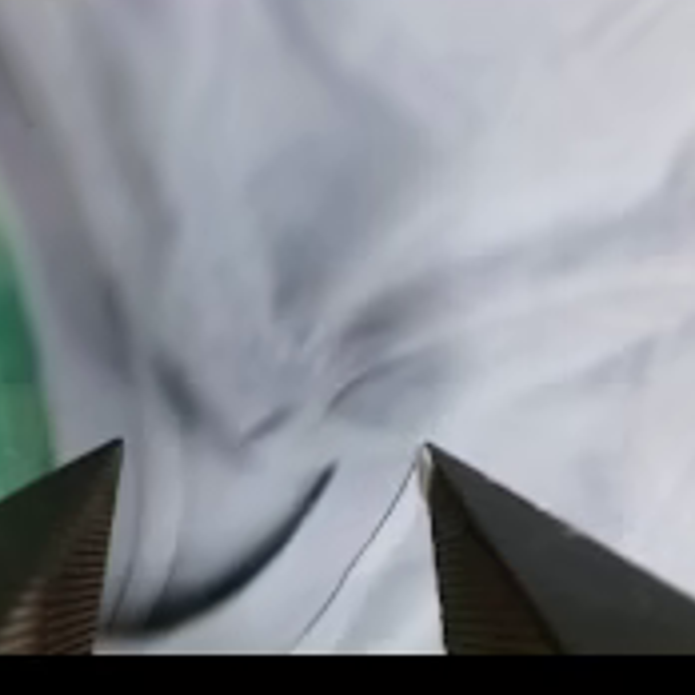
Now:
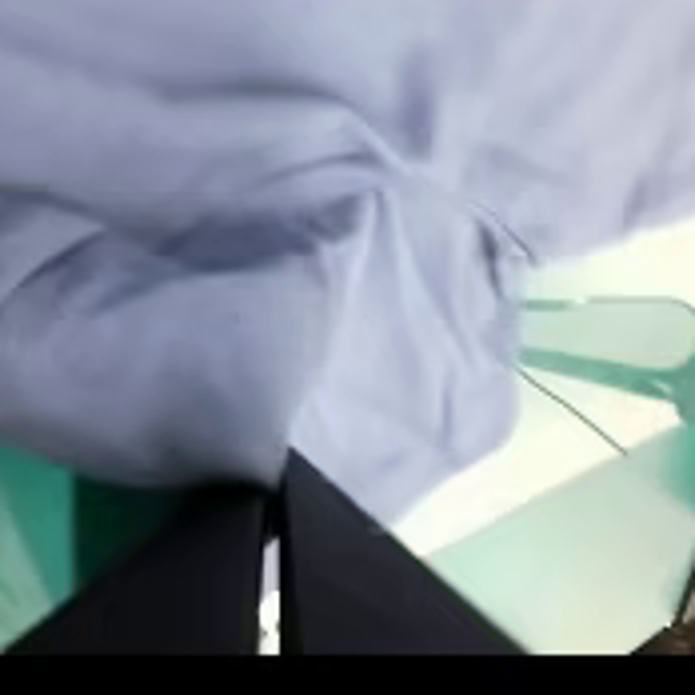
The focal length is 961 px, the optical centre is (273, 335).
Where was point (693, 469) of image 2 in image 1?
out of view
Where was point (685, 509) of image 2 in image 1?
out of view
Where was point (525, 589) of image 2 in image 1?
out of view
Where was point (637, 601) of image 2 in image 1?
out of view
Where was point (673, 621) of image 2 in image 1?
out of view
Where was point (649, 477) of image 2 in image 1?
out of view
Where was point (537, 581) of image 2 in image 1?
out of view
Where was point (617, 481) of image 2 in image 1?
out of view
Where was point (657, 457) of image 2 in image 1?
out of view
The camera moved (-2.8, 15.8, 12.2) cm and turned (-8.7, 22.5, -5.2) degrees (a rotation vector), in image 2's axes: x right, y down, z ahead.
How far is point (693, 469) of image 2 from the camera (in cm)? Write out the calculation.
Same point in image 1: out of view, so can't triangulate
Depth by eye ~ 52.2 cm
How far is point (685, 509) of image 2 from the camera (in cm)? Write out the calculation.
Same point in image 1: out of view, so can't triangulate
Depth by eye ~ 53.4 cm
